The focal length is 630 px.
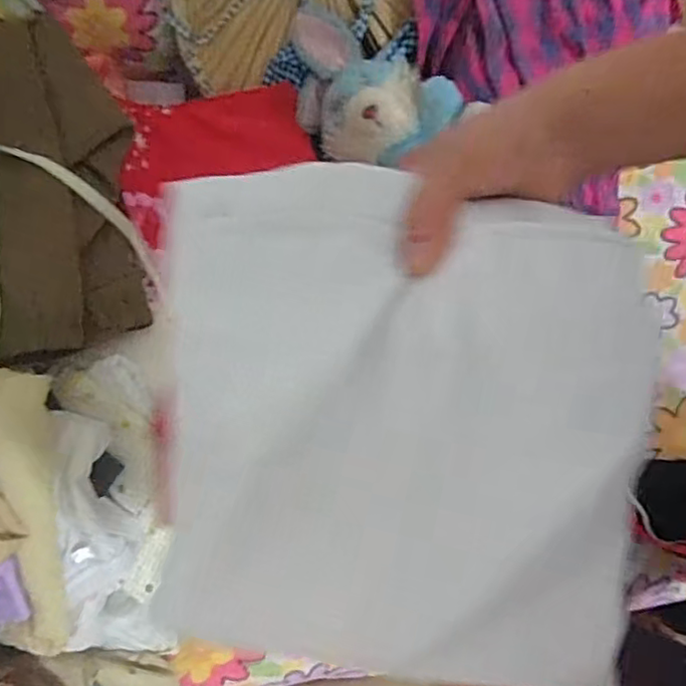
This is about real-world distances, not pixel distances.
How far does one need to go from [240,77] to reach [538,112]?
1.887 feet

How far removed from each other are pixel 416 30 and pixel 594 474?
666 millimetres

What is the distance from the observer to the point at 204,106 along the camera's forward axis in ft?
2.52

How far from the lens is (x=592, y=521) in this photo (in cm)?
29.1

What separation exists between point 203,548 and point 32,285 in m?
0.47

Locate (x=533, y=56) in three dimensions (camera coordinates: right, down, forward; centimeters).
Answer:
(20.4, -30.8, 74.2)

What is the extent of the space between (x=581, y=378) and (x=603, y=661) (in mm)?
131

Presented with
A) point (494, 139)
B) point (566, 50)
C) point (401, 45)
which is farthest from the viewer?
point (401, 45)

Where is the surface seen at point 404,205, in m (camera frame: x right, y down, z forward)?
(0.028, -0.065, 0.316)

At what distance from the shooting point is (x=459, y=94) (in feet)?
2.44

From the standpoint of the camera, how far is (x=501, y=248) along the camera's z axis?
30.0 cm

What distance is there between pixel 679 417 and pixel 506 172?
1.971ft

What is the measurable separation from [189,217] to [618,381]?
8.31 inches

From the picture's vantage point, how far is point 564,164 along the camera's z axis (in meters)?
0.33

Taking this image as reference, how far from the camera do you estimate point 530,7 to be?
712mm

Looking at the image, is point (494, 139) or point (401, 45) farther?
point (401, 45)

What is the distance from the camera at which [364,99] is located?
0.75m

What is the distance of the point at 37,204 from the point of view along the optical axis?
2.104 ft

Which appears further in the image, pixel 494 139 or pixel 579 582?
pixel 494 139

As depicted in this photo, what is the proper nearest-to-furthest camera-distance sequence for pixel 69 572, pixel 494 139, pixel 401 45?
pixel 494 139
pixel 69 572
pixel 401 45

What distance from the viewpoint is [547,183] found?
1.097 ft

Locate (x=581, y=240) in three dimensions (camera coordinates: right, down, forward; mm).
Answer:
(107, -45, 303)

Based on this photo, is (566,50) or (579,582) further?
(566,50)
